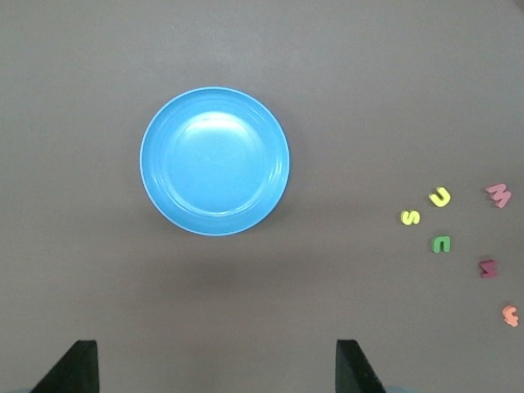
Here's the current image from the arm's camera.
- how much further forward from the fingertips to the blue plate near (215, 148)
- about 15.7 inches
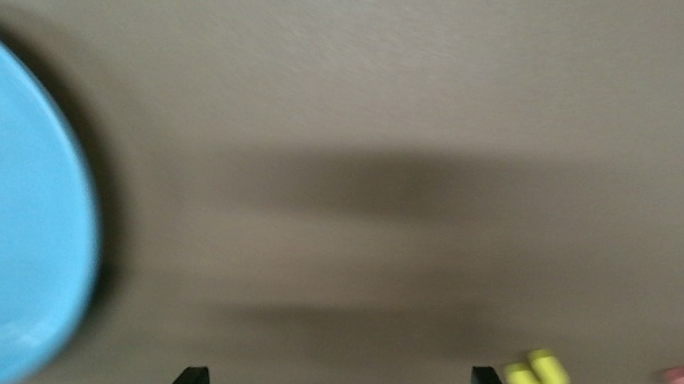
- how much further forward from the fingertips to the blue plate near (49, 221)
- about 2.0 inches
